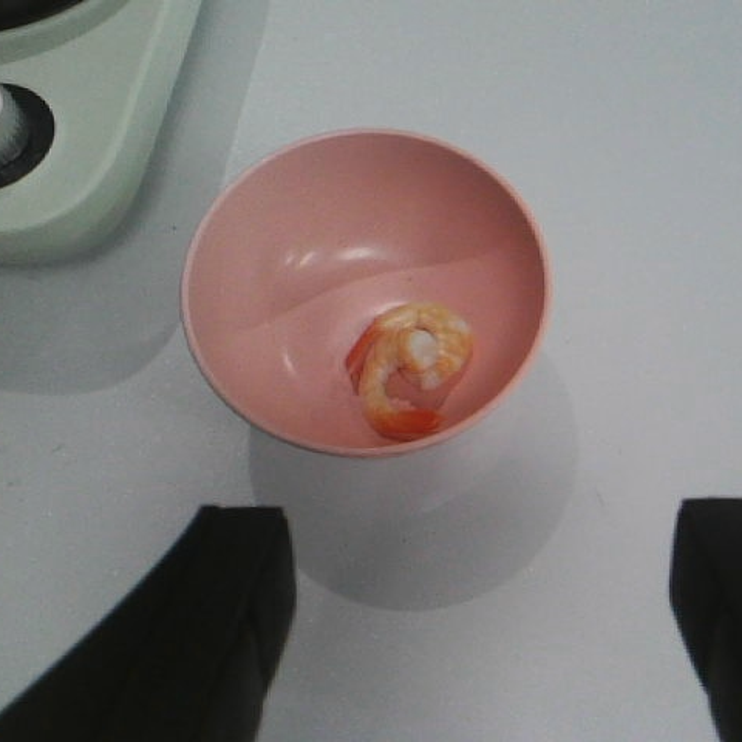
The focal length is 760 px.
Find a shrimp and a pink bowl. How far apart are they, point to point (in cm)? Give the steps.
Shrimp: pixel (422, 340), depth ≈ 30.5 cm
Pink bowl: pixel (351, 224), depth ≈ 33.0 cm
Gap across the image ≈ 6.0 cm
Depth gap = 33.0 - 30.5 = 2.5 cm
Distance = √(gap across the image² + depth gap²) = √(6.0² + 2.5²) = 6.5 cm
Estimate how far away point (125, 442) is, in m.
0.317
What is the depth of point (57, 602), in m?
0.293
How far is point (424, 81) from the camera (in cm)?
39.5
